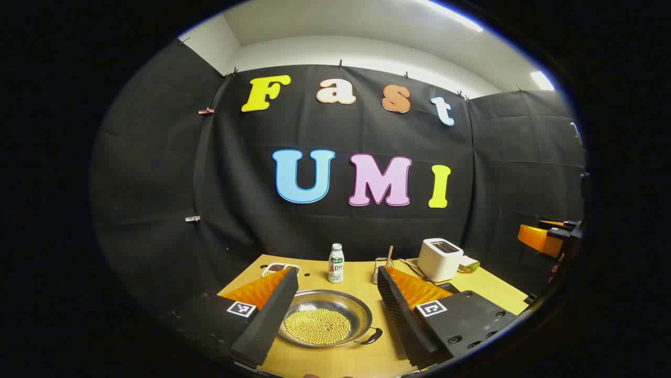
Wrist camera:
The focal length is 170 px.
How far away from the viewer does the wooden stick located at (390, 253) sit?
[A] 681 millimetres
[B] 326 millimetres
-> A
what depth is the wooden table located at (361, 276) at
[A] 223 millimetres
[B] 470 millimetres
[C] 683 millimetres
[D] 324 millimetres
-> C
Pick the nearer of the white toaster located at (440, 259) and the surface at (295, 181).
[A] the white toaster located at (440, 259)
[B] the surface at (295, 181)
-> A
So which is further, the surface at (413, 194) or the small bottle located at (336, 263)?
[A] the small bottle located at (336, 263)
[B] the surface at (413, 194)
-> B
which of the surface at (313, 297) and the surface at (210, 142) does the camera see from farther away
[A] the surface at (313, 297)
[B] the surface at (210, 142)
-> B
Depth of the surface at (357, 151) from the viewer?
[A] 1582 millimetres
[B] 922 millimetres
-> B
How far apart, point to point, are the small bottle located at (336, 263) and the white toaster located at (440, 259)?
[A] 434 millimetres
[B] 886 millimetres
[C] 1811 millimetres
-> A
